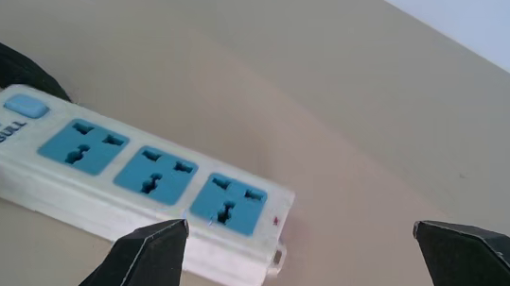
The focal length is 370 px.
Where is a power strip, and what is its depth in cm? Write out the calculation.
Location: (63, 160)
Opposite edges: (108, 239), (148, 134)
Apparent size = √((148 - 108)² + (239 - 134)²) = 112 px
True size ≈ 6.5 cm
Distance = focal length × true size / apparent size = 370 × 6.5 / 112 = 21.5 cm
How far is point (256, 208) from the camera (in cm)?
21.1
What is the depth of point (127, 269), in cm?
6.7
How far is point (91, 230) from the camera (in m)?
0.21
